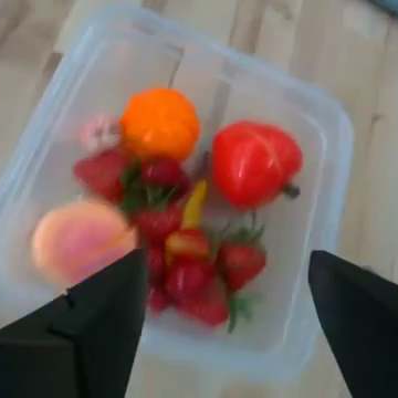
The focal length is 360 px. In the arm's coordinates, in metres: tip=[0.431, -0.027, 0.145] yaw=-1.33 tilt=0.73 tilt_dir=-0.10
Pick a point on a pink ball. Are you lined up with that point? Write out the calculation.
Pink ball: pixel (80, 240)
Going straight down, the gripper lands at: (164, 292)
Offset right in the picture ≈ -0.047 m
Offset up in the picture ≈ 0.024 m
Picture right, in the arm's axes = (cos(yaw), sin(yaw)) = (cos(-1.33), sin(-1.33)) = (0.238, -0.971)
Picture up, in the arm's axes = (-sin(yaw), cos(yaw)) = (0.971, 0.238)
Move = offset right × picture right + offset up × picture up = -0.047 × (0.238, -0.971) + 0.024 × (0.971, 0.238) = (0.012, 0.051) m
Target = tip + move = (0.431, -0.027) + (0.012, 0.051) = (0.443, 0.024) m
Length of the move = √(0.012² + 0.051²) = 0.052 m
Lined up (within 0.02 m)? 0.052 ≥ 0.02, so no
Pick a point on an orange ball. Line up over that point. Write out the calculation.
Orange ball: pixel (159, 122)
Going straight down, the gripper lands at: (164, 292)
Offset right in the picture ≈ -0.009 m
Offset up in the picture ≈ 0.099 m
Picture right, in the arm's axes = (cos(yaw), sin(yaw)) = (cos(-1.33), sin(-1.33)) = (0.238, -0.971)
Picture up, in the arm's axes = (-sin(yaw), cos(yaw)) = (0.971, 0.238)
Move = offset right × picture right + offset up × picture up = -0.009 × (0.238, -0.971) + 0.099 × (0.971, 0.238) = (0.094, 0.032) m
Target = tip + move = (0.431, -0.027) + (0.094, 0.032) = (0.525, 0.005) m
Length of the move = √(0.094² + 0.032²) = 0.099 m
Lined up before moving (within 0.02 m)? 0.099 ≥ 0.02, so no
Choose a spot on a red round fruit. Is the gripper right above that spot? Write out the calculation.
Red round fruit: pixel (255, 163)
Going straight down, the gripper lands at: (164, 292)
Offset right in the picture ≈ 0.048 m
Offset up in the picture ≈ 0.075 m
Picture right, in the arm's axes = (cos(yaw), sin(yaw)) = (cos(-1.33), sin(-1.33)) = (0.238, -0.971)
Picture up, in the arm's axes = (-sin(yaw), cos(yaw)) = (0.971, 0.238)
Move = offset right × picture right + offset up × picture up = 0.048 × (0.238, -0.971) + 0.075 × (0.971, 0.238) = (0.084, -0.029) m
Target = tip + move = (0.431, -0.027) + (0.084, -0.029) = (0.515, -0.056) m
Length of the move = √(0.084² + (-0.029)²) = 0.089 m
Lined up (within 0.02 m)? 0.089 ≥ 0.02, so no
